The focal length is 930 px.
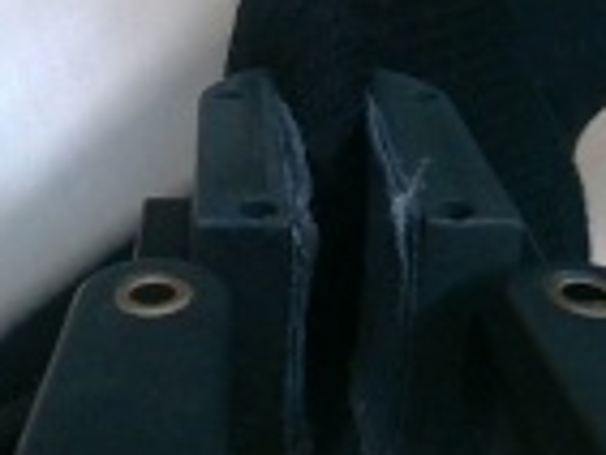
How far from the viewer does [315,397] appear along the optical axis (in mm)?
93

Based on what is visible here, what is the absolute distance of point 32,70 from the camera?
0.239m

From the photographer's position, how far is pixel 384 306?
8.6cm

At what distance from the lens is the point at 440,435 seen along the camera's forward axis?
8.5 centimetres

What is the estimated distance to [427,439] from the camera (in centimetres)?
8.5

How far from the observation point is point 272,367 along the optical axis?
8.1cm

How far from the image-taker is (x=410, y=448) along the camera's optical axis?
0.280 feet

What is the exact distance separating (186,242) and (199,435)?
0.106 feet

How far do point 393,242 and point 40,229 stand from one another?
0.154 meters

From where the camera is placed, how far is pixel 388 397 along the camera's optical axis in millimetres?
86

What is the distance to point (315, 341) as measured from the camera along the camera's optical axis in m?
0.093

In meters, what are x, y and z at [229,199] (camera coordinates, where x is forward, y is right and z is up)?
(0.084, -0.007, 0.003)

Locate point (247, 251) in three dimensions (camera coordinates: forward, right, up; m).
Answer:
(0.081, -0.005, -0.002)

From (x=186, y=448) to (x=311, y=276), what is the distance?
3.6 cm

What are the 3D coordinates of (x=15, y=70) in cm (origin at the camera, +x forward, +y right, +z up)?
(23.8, -7.6, 4.1)
